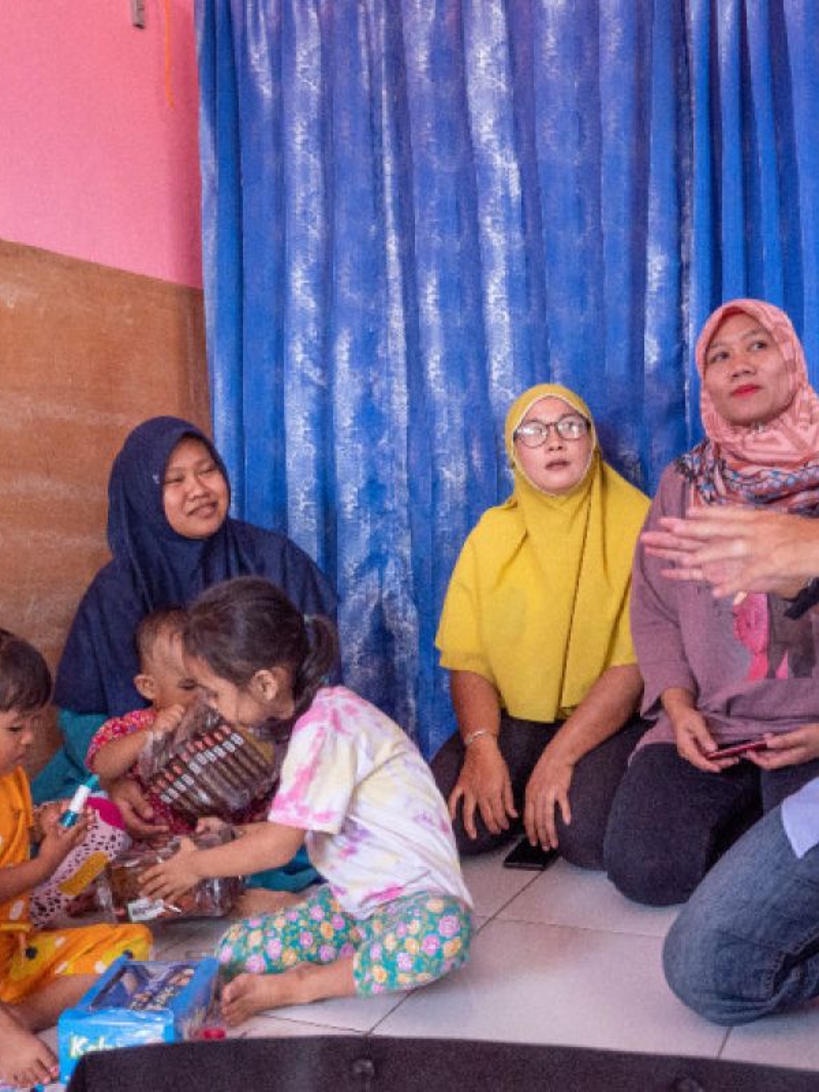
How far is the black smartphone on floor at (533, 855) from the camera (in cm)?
240.4
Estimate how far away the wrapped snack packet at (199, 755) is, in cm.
216.6
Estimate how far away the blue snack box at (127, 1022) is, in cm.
146.4
